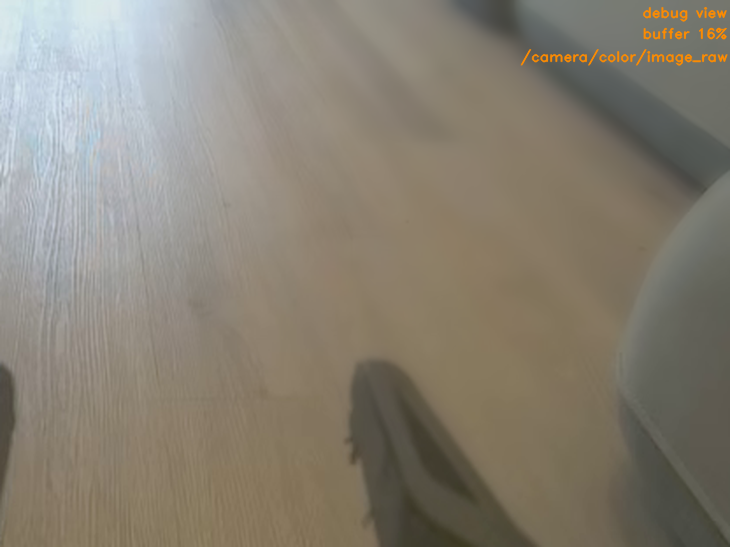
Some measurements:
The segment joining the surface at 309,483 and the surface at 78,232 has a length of 48.6 cm.
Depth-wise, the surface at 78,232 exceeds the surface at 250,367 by 16.6 cm.
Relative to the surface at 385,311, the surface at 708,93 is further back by 27.4 cm.
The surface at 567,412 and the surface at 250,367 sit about 31.9 cm from each other.
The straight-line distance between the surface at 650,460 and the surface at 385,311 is 35.3 cm.
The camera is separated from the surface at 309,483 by 75.8 cm.
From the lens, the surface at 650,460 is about 73.4 cm away.
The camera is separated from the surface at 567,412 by 90.5 cm.
